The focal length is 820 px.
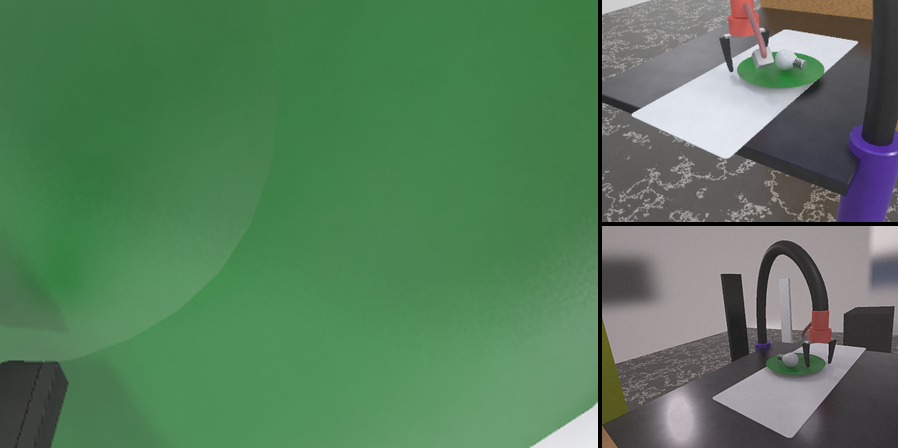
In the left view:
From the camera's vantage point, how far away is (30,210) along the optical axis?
103mm

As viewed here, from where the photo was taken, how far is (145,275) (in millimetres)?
110

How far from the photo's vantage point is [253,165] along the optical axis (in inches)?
3.68

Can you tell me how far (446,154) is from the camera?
8.1cm

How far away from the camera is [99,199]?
0.100 m

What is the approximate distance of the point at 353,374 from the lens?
0.363ft

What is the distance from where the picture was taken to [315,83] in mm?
82

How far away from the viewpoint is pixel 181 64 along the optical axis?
0.276 feet

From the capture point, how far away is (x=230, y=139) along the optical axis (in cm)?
9.1
